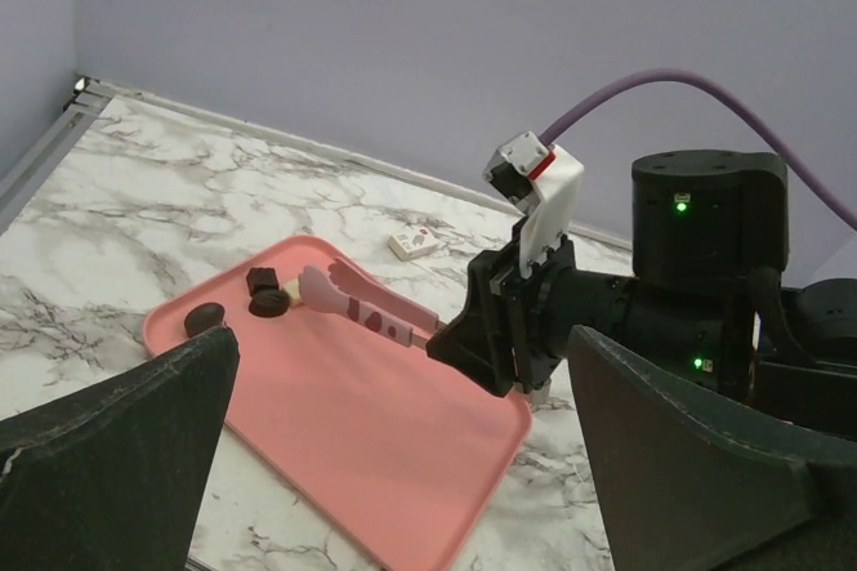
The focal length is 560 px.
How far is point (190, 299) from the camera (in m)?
0.49
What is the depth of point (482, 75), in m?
0.72
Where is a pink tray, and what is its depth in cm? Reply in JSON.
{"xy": [389, 441], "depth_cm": 46.5}
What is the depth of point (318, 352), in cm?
50.1
